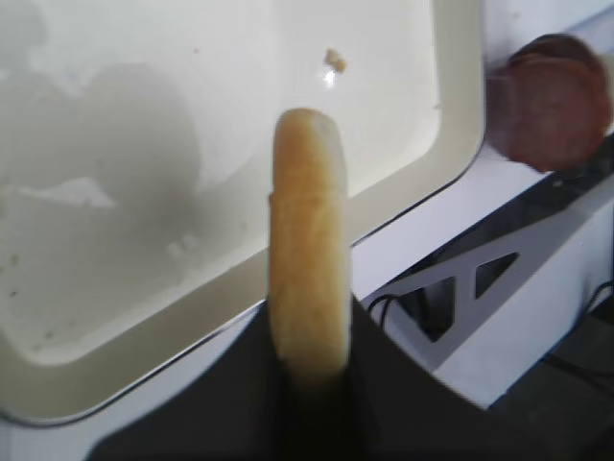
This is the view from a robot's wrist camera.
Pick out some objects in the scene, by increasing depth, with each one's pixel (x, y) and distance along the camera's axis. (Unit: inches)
- white tray: [135, 135]; 7.3 in
- brown crumb: [332, 58]; 8.7 in
- reddish brown round object: [556, 120]; 9.4 in

